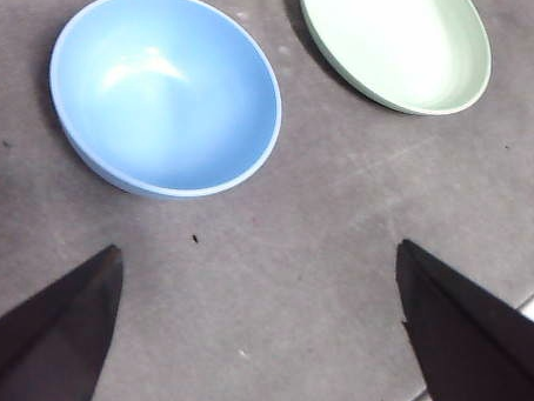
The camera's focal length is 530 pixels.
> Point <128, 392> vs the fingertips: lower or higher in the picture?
lower
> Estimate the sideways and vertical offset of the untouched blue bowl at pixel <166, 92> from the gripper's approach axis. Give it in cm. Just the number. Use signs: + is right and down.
(-6.6, 3.2)
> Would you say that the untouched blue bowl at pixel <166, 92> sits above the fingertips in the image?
yes
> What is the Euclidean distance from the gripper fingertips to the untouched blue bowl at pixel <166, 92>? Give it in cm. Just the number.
25.5
